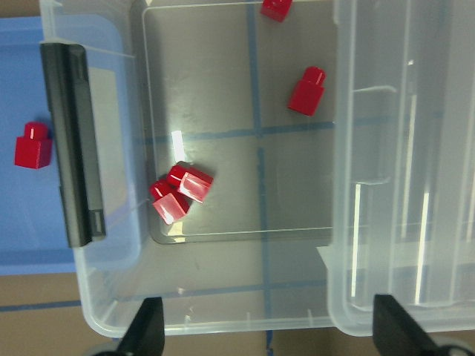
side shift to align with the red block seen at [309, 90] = right: 7 cm
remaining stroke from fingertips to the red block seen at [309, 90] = 28 cm
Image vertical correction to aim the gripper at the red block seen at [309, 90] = up
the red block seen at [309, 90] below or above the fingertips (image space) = above
